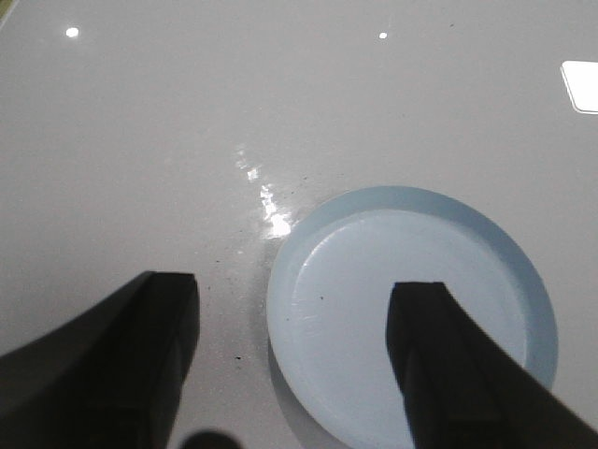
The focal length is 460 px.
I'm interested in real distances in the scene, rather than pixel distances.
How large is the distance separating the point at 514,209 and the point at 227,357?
0.803ft

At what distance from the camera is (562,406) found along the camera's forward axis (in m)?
0.072

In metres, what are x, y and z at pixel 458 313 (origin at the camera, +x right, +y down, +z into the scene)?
(0.034, 0.023, 0.098)

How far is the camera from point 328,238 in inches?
13.60

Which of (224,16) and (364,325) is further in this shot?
(224,16)

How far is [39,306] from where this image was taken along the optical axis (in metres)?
0.316

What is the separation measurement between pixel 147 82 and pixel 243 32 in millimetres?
114

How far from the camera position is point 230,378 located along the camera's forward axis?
291 millimetres

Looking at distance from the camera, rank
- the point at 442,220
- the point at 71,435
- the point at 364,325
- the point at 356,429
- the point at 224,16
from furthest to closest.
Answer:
1. the point at 224,16
2. the point at 442,220
3. the point at 364,325
4. the point at 356,429
5. the point at 71,435

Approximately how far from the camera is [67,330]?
0.272 feet

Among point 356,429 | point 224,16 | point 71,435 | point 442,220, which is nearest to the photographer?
point 71,435

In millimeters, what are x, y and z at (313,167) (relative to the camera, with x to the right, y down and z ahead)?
(11, -30, 382)

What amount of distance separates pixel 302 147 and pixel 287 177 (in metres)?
0.034

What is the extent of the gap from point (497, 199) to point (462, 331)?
0.304 metres

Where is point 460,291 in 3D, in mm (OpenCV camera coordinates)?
(113, 62, 325)

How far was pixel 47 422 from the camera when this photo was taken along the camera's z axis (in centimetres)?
6.5

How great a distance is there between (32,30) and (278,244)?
0.358 metres

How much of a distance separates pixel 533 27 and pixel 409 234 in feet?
0.969

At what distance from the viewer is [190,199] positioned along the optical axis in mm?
363

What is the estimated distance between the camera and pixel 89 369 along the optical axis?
76 mm

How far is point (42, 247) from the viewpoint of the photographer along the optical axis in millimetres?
340

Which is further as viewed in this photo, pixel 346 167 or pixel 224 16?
pixel 224 16

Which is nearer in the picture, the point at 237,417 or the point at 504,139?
the point at 237,417
